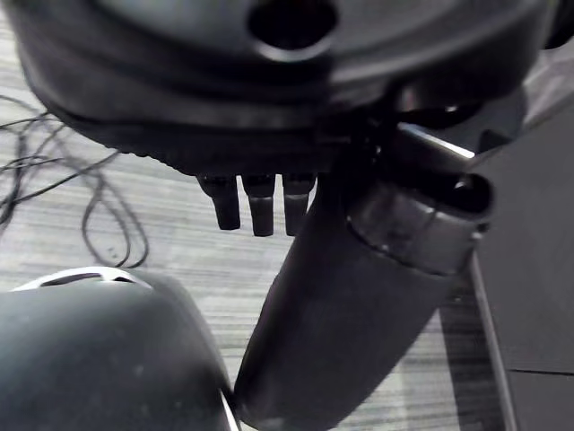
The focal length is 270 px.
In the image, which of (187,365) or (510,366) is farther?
(510,366)

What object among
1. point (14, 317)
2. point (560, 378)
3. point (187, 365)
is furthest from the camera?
point (560, 378)

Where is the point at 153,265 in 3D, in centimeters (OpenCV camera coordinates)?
(-28.9, 7.7, 53.5)

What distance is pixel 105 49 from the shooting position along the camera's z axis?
0.044 metres

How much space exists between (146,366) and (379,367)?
0.341 feet

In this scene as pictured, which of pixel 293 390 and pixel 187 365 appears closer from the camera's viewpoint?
pixel 293 390

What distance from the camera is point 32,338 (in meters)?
0.102

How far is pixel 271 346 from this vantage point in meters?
0.079

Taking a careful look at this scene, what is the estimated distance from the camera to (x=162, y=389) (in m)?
0.117

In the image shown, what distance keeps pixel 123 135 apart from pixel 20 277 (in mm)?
620

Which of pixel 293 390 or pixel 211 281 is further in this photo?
pixel 211 281

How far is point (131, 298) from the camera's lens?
14.1 centimetres

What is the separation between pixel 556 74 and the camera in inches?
2.72

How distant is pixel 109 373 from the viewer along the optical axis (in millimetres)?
107

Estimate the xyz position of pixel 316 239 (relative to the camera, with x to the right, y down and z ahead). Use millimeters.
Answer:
(3, 3, 62)

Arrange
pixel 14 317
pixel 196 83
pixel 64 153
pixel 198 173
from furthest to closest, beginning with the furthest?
1. pixel 64 153
2. pixel 14 317
3. pixel 198 173
4. pixel 196 83

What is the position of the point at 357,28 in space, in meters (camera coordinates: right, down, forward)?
(0.008, -0.030, 0.041)

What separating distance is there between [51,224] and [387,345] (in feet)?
2.169

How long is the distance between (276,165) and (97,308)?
11.7 cm

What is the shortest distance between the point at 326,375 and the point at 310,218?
4.5 cm

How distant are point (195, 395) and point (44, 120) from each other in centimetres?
71.2

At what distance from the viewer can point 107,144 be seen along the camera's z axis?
0.218 feet

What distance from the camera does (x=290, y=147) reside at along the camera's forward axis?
0.209 ft
